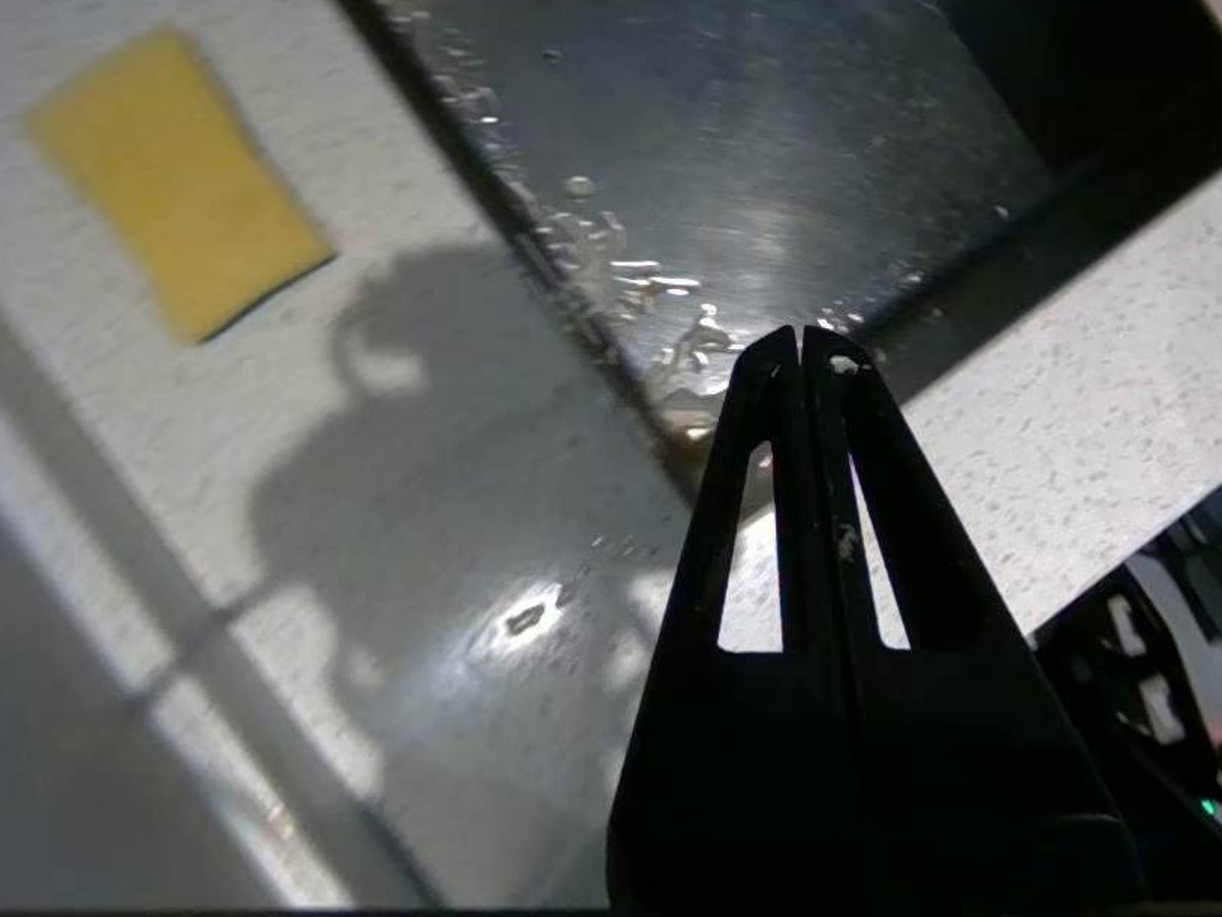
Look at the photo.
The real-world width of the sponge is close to 5.8 cm.
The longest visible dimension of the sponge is 10.2 cm.
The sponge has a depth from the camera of 34.0 cm.
